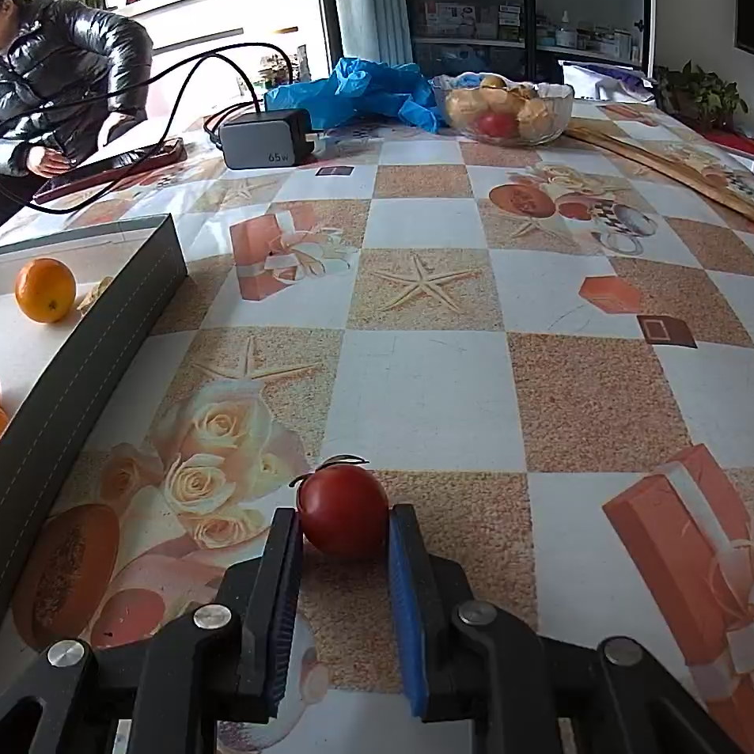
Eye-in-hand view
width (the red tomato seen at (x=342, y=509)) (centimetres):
2.2
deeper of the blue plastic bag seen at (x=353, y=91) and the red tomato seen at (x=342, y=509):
blue plastic bag
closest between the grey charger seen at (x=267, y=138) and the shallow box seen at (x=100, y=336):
shallow box
